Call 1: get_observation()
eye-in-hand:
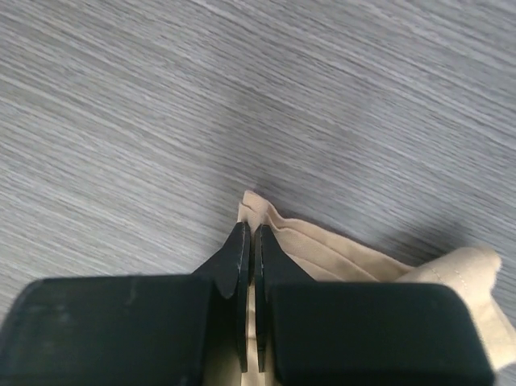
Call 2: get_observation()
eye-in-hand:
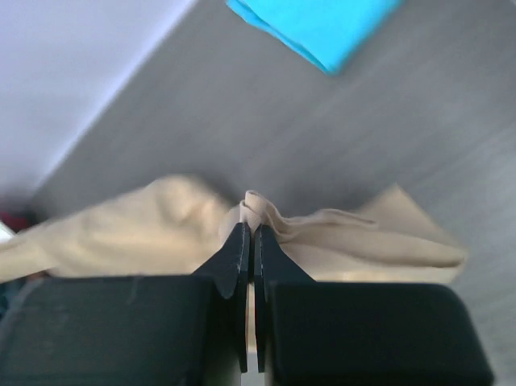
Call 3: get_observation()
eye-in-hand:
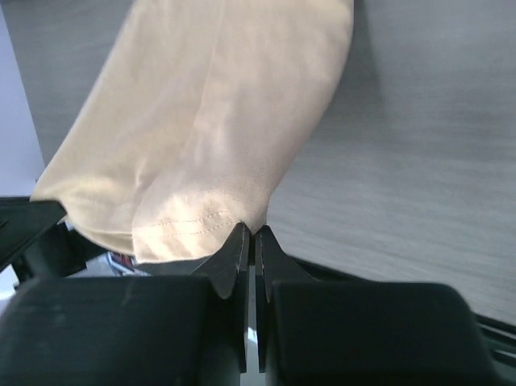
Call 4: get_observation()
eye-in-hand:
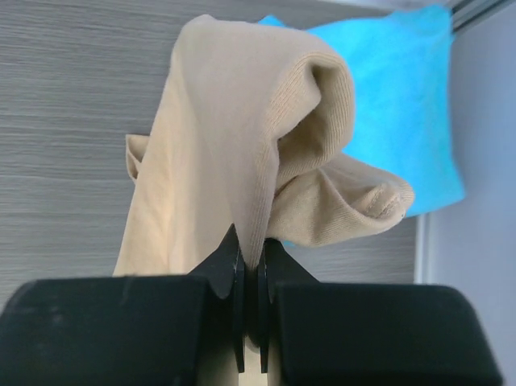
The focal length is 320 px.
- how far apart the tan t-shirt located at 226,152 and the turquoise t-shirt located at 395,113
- approximately 0.270 m
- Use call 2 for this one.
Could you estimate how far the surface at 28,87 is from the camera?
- approximately 0.493 m
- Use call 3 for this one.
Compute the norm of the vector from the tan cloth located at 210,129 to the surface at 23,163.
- approximately 0.666 m
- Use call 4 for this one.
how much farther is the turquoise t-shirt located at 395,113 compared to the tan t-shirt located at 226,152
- approximately 0.212 m
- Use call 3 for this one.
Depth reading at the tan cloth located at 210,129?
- approximately 0.222 m
